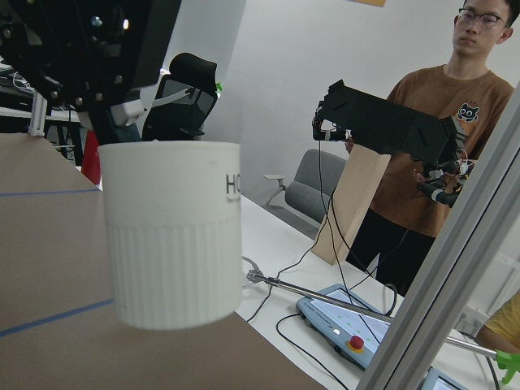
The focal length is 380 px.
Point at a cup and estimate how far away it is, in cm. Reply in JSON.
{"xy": [172, 191], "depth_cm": 20.9}
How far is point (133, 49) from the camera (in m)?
0.217
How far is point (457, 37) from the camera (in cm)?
139.1
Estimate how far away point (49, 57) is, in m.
0.229
